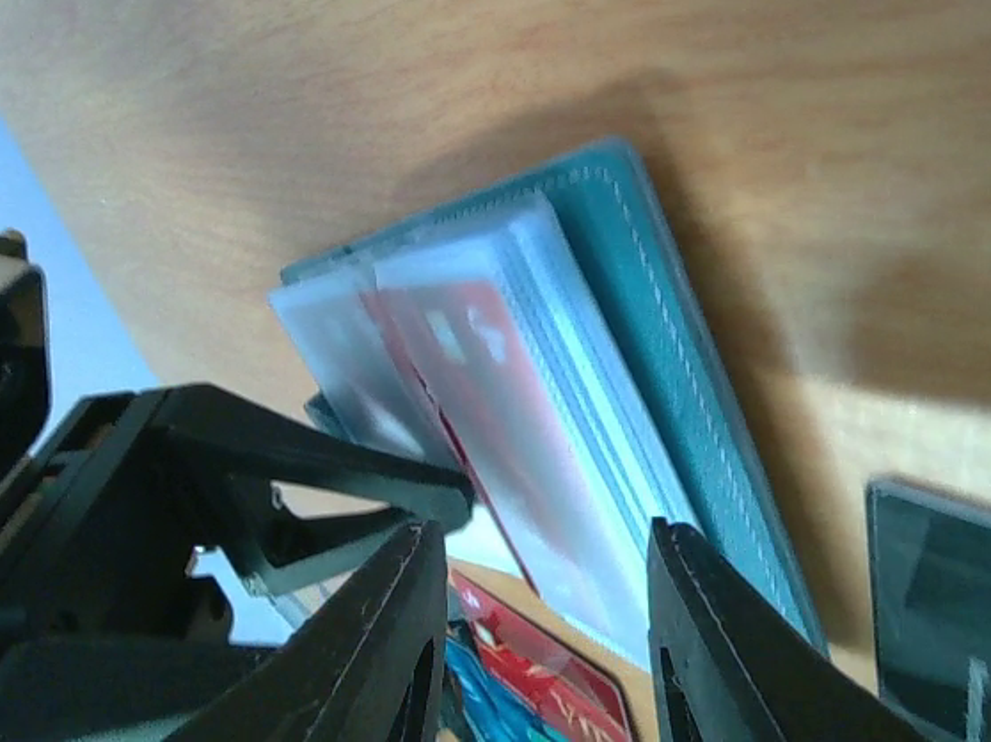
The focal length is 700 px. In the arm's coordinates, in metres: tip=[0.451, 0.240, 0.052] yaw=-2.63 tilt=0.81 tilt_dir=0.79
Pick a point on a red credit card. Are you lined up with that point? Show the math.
Red credit card: pixel (576, 698)
Where the gripper would land if lowered vertically: (649, 468)
Offset right in the image ≈ -0.027 m
Offset up in the image ≈ -0.151 m
Image right, in the arm's axes = (cos(yaw), sin(yaw)) = (cos(-2.63), sin(-2.63)) = (-0.872, -0.490)
Image up, in the arm's axes = (-sin(yaw), cos(yaw)) = (0.490, -0.872)
Move = offset right × image right + offset up × image up = -0.027 × (-0.872, -0.490) + (-0.151) × (0.490, -0.872) = (-0.050, 0.145) m
New position = tip + move = (0.451, 0.240) + (-0.050, 0.145) = (0.401, 0.385) m
Distance to move = √((-0.050)² + 0.145²) = 0.153 m
Lined up (within 0.02 m)? 0.153 ≥ 0.02, so no
